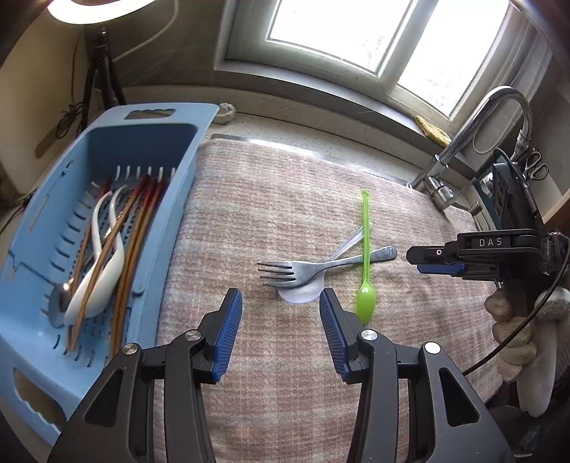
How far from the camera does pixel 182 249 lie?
184mm

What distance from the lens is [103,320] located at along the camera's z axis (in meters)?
0.142

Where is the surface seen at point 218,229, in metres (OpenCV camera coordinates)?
(-0.059, -0.007, 0.202)

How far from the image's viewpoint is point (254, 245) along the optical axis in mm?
203

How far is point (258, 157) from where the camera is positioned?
27.0 centimetres

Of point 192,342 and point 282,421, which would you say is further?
point 282,421

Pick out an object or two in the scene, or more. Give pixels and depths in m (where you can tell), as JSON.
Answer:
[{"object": "clear plastic spoon", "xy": [303, 293]}, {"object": "bright green plastic spoon", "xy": [364, 256], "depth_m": 0.223}, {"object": "blue plastic drainer basket", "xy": [177, 199]}, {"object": "curved chrome faucet", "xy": [463, 142]}, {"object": "white knitted glove", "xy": [524, 331]}, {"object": "metal fork", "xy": [303, 268], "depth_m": 0.199}]

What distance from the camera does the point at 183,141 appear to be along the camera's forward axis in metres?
0.214

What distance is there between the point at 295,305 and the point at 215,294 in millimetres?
68

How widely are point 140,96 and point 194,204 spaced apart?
1.146ft

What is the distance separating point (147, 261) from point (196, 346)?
0.228 feet

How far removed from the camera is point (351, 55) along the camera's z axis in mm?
383

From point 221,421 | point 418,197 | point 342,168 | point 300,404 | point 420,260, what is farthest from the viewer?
point 418,197

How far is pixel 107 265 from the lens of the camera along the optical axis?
0.467ft

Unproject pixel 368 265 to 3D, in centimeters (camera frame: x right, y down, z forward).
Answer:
(9.2, 3.0, 21.7)

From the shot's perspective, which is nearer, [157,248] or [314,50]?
[157,248]

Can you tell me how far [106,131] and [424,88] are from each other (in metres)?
0.769

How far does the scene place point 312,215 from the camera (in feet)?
0.790
